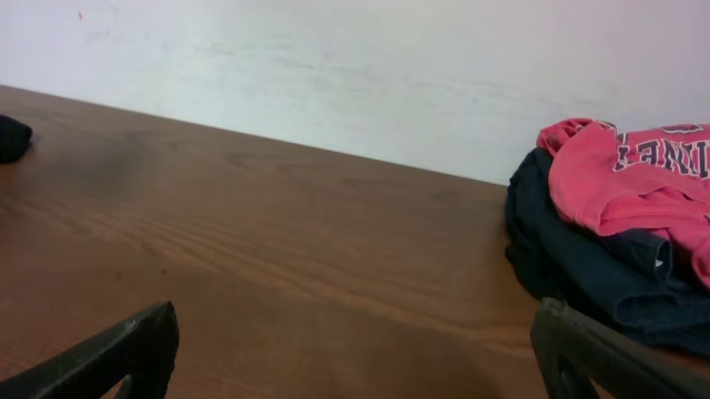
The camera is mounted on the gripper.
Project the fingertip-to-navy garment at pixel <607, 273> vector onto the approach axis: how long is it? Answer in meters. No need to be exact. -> Looking down the gripper's axis, the fingertips are behind the navy garment at pixel <607, 273> by 0.17 metres.
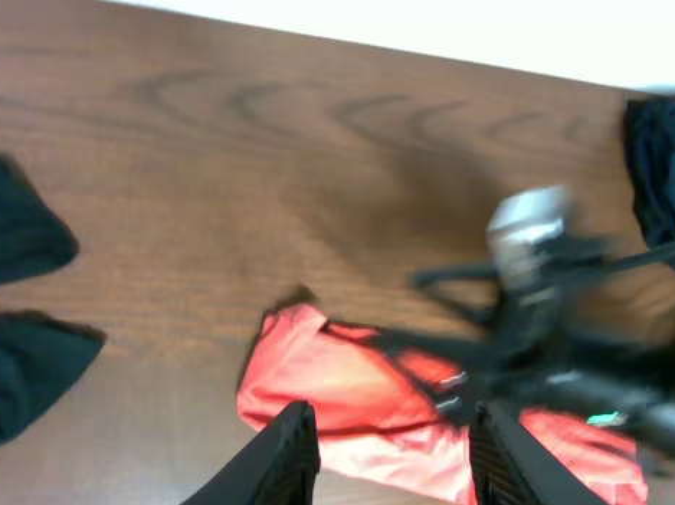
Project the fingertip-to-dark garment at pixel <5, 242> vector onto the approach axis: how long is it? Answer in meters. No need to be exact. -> Looking down the gripper's axis, the fingertips are behind the dark garment at pixel <5, 242> by 0.27 metres.
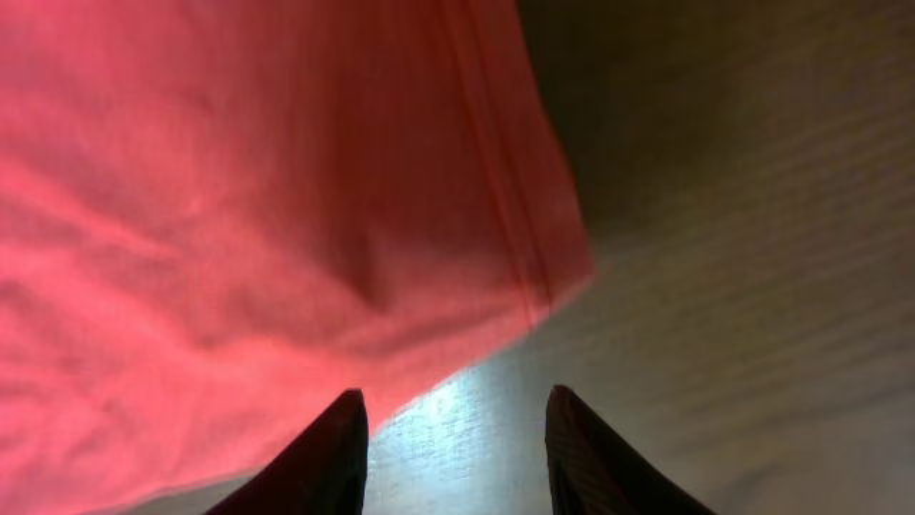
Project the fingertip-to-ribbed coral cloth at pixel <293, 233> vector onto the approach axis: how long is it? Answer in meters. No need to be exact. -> Looking down the gripper's axis, the fingertips are behind the ribbed coral cloth by 0.04 metres.
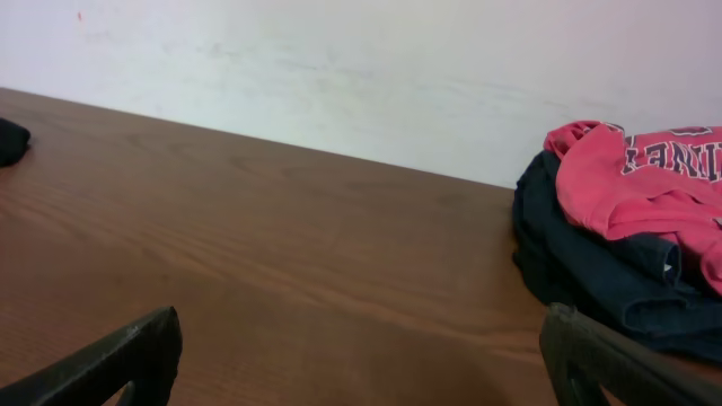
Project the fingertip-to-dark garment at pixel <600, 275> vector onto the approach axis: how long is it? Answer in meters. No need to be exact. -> Looking down the gripper's axis, the fingertips are behind the dark garment at pixel <600, 275> by 0.18 metres.
